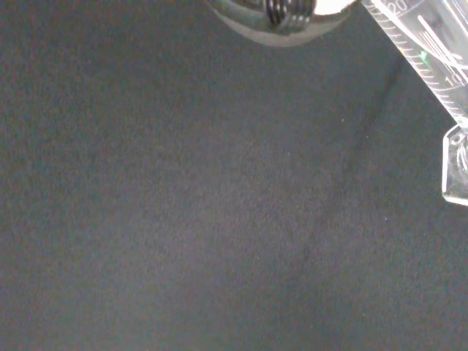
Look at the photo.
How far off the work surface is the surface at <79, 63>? Approximately 0.000 m.
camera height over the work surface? Approximately 0.280 m.
